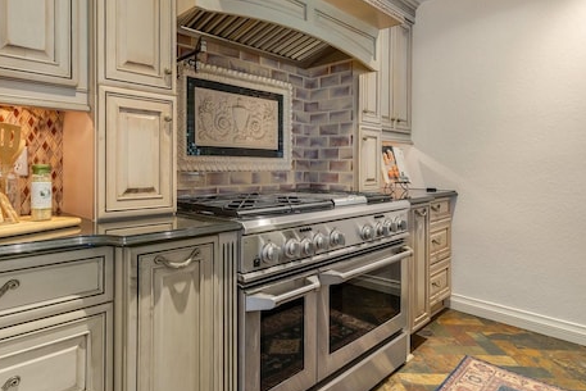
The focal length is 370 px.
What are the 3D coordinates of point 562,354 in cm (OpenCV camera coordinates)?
(172, 101, 263)

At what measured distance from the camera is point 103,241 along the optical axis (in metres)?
1.07

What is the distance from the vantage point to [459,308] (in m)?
3.30

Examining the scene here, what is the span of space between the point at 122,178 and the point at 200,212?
35cm

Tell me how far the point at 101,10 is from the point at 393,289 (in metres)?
2.02

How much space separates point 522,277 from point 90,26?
10.7 ft

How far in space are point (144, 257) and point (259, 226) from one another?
17.9 inches

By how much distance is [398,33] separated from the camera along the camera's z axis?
3.12 m

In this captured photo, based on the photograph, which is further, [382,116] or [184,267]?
[382,116]

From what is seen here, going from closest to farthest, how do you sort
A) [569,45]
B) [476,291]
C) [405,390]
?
1. [405,390]
2. [569,45]
3. [476,291]

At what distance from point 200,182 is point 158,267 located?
0.87 metres

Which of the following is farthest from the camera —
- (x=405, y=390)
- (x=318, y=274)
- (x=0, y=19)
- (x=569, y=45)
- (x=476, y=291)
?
(x=476, y=291)

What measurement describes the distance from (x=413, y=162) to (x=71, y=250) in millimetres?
3024

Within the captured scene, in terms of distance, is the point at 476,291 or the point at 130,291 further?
the point at 476,291

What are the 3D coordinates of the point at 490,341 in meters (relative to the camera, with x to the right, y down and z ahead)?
(1.35, 1.00, 2.76)

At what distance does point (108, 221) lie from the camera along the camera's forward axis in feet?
4.31

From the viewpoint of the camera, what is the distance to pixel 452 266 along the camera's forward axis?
3.31 meters

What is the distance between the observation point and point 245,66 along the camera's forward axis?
2180 mm

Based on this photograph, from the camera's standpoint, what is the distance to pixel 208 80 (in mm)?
1928

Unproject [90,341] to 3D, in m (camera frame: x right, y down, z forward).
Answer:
(-0.62, 0.44, 1.10)

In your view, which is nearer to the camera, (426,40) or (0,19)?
(0,19)

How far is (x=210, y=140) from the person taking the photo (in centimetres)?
198

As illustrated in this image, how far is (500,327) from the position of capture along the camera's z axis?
3015 mm
